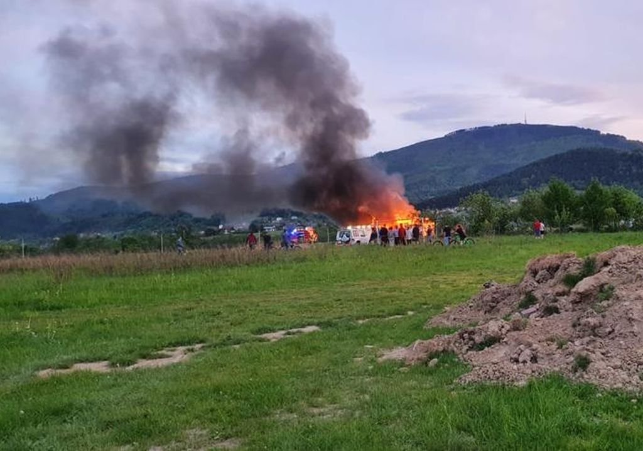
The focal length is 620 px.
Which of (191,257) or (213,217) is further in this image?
(213,217)

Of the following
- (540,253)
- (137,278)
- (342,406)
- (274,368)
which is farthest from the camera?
(540,253)

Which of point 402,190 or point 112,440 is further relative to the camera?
point 402,190

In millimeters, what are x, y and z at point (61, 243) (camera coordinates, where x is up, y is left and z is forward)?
(-1449, 21017, 50156)

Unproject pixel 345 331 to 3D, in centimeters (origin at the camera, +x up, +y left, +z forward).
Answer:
(-197, -44, 1153)

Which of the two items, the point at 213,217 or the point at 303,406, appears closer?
the point at 303,406

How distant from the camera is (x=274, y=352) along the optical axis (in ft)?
31.8

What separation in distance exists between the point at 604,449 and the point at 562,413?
2.21ft

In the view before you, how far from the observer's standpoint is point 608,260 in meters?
9.67

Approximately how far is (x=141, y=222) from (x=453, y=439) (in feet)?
238

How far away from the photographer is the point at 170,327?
1318cm

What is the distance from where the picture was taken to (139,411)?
659 cm

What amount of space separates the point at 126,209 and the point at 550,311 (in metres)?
67.4

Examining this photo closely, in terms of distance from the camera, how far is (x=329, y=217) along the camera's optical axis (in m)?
64.6

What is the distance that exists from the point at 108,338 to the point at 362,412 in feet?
25.0

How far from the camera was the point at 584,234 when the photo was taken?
5306 cm

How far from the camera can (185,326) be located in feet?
43.5

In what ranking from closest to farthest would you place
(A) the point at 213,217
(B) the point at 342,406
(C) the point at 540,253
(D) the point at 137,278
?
(B) the point at 342,406
(D) the point at 137,278
(C) the point at 540,253
(A) the point at 213,217

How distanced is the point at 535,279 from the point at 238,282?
495 inches

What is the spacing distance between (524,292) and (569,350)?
4.11m

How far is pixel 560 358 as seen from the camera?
264 inches

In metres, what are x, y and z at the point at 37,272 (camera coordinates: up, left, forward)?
(-1.93, 11.54, 25.17)

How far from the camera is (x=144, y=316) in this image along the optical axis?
14.7 metres
